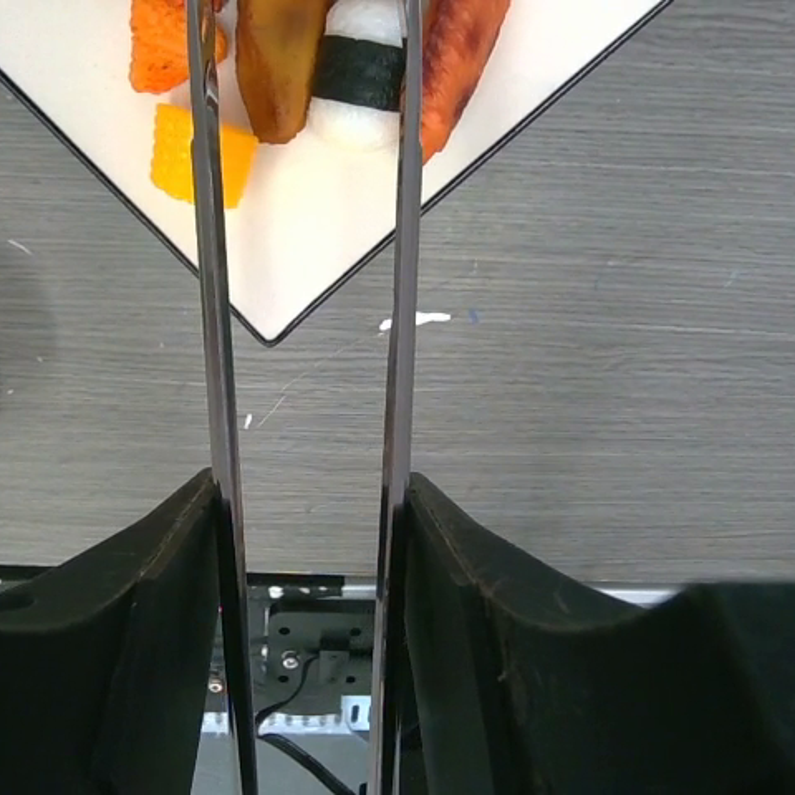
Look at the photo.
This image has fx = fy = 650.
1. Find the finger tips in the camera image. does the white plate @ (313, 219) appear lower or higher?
In the camera image, the white plate @ (313, 219) appears higher than the finger tips.
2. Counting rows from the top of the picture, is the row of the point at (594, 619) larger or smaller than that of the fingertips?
The row number is larger for the point at (594, 619).
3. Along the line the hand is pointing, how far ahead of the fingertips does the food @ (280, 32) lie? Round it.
Around 15cm forward.
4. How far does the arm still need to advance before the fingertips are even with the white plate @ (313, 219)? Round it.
13cm more.
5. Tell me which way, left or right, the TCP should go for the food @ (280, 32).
The food @ (280, 32)? left.
